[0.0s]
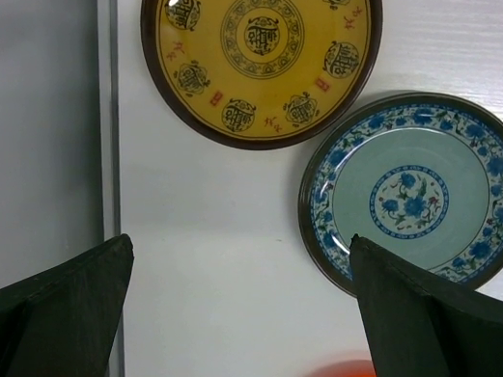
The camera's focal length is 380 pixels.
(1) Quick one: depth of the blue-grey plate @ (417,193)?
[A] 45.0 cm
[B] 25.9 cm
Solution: B
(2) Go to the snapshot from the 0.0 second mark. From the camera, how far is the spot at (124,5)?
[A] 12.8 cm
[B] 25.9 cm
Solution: B
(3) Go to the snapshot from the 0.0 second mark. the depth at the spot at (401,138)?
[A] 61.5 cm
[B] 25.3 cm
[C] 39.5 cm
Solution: B
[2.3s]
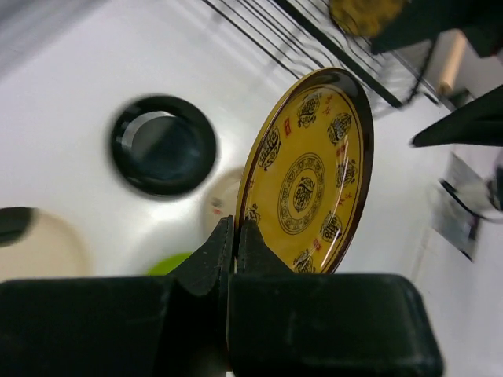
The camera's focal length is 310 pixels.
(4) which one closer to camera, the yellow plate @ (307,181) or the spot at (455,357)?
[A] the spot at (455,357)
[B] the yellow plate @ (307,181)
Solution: B
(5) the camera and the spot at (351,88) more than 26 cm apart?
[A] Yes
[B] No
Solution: B
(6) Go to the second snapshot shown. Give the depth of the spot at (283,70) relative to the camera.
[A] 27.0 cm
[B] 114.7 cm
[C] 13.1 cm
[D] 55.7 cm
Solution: D
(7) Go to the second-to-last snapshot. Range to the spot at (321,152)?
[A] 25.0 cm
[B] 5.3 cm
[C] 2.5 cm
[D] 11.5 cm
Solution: A
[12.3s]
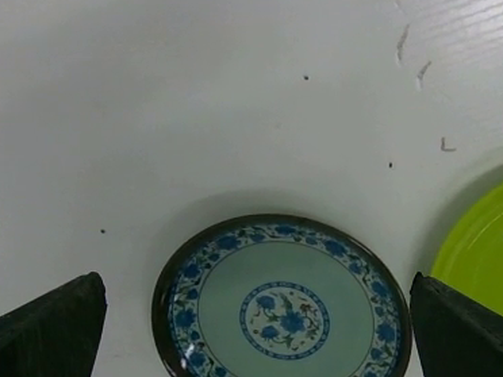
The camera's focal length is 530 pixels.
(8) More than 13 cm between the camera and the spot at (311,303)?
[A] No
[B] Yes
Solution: B
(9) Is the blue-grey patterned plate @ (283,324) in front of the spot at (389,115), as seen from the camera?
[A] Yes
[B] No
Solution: B
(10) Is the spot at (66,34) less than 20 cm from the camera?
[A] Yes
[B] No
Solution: B
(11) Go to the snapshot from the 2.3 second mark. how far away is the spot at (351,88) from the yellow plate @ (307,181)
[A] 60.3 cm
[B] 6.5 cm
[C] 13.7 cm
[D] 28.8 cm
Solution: B
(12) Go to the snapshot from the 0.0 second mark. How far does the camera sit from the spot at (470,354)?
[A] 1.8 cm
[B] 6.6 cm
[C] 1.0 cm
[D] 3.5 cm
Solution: B
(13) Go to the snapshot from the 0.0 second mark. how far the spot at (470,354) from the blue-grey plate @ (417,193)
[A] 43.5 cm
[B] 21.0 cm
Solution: B
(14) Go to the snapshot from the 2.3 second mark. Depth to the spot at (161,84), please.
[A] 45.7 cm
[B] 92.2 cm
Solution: A
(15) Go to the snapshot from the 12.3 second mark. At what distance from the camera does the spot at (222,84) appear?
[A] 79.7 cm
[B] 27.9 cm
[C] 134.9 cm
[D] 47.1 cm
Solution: B
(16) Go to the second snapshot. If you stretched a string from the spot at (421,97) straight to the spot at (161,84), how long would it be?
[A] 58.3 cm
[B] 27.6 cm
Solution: A
